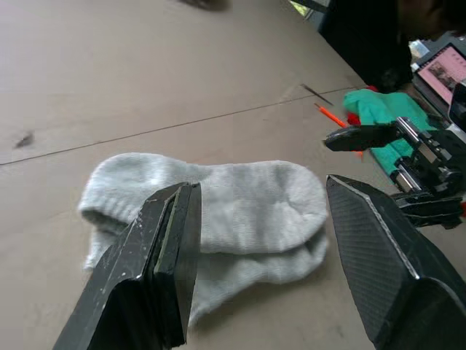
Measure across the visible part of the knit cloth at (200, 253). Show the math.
Physical size ≈ 10.2 cm
Opposite edges: (197, 319), (206, 165)
Size in the image = √((206 − 197)² + (319 − 165)²) = 154 px
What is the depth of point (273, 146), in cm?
28.9
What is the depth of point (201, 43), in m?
0.339
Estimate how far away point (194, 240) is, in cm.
8.2
